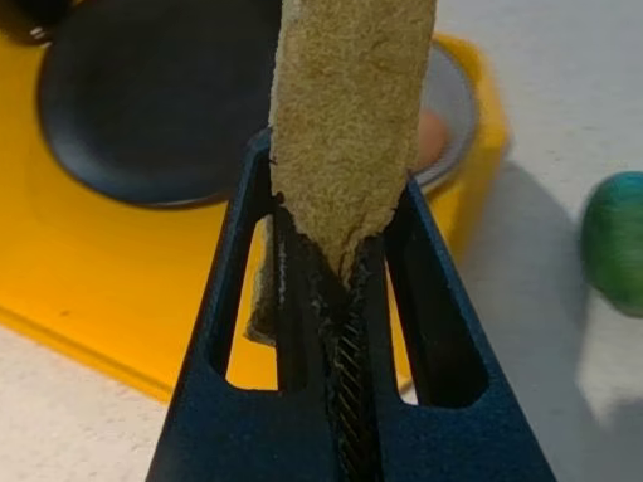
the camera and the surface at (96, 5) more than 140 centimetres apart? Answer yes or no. no
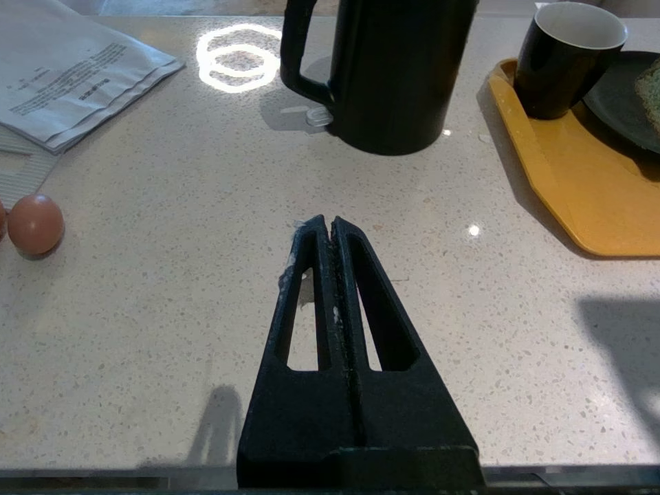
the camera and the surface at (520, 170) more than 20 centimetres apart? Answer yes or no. yes
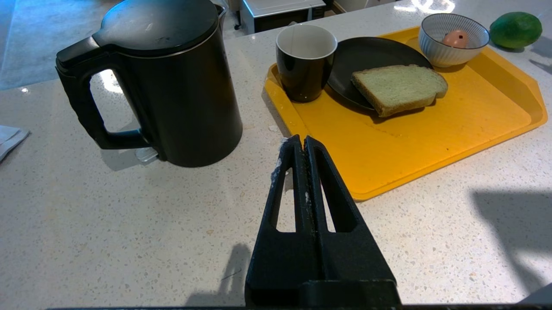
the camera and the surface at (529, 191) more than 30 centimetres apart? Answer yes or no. yes
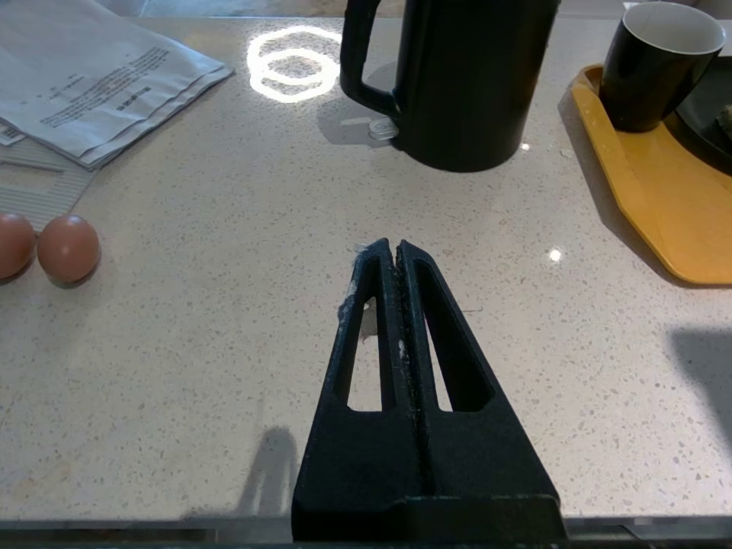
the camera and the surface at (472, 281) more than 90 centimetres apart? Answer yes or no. no
